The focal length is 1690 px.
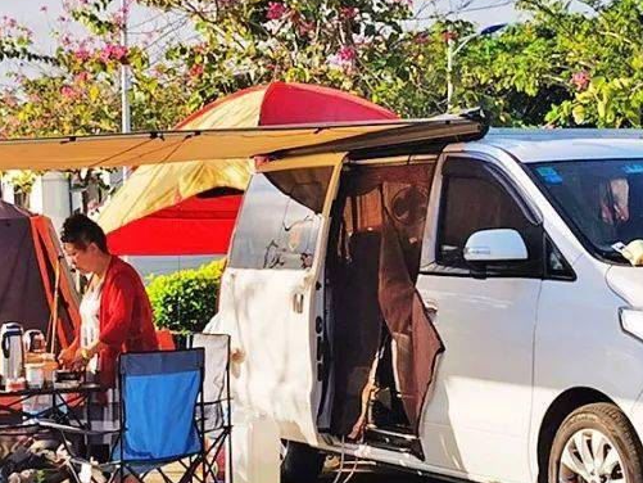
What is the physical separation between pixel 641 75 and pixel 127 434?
849 centimetres

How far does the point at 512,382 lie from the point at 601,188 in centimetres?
108

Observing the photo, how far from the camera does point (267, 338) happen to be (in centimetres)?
988

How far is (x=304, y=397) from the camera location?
9.43 metres

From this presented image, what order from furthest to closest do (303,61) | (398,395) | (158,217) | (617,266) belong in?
(303,61) → (158,217) → (398,395) → (617,266)

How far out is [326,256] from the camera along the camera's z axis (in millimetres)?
9410

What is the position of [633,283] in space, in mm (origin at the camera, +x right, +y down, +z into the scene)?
(1366, 182, 7400)

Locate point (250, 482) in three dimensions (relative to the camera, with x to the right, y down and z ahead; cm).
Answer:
(-39, 135, 953)

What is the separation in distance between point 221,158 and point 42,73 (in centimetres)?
1588

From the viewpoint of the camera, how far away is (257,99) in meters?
11.0

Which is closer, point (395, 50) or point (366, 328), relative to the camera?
point (366, 328)

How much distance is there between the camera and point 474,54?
32.6m

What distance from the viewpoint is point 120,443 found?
8.05 m

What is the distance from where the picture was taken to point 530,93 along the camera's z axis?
16478mm

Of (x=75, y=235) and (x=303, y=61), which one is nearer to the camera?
(x=75, y=235)

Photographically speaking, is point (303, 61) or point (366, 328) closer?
point (366, 328)

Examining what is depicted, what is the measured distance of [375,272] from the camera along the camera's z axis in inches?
366

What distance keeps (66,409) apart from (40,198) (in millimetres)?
29028

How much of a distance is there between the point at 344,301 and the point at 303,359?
40cm

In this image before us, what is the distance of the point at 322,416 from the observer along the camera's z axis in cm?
942

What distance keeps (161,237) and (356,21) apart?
4.78m

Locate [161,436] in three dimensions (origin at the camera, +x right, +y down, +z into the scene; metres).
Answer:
(-0.77, 0.93, 8.16)

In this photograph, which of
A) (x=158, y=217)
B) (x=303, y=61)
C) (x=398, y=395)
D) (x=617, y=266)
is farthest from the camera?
(x=303, y=61)
